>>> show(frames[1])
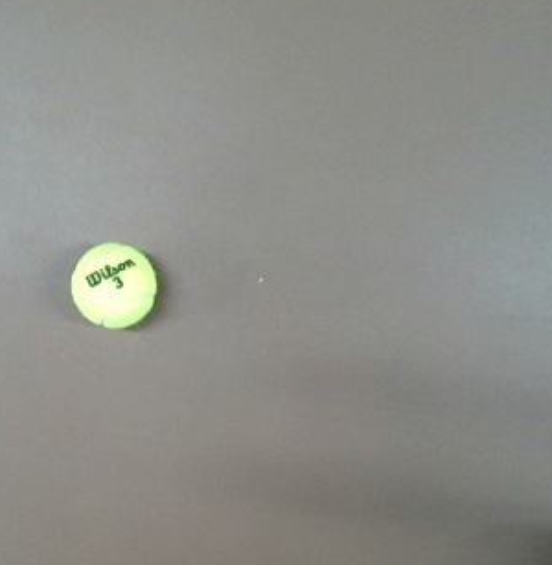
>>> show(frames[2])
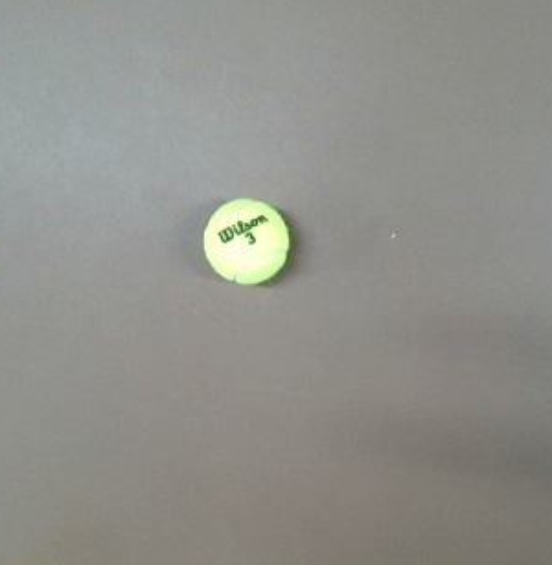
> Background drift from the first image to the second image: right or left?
right
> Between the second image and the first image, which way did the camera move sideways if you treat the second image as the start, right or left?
right
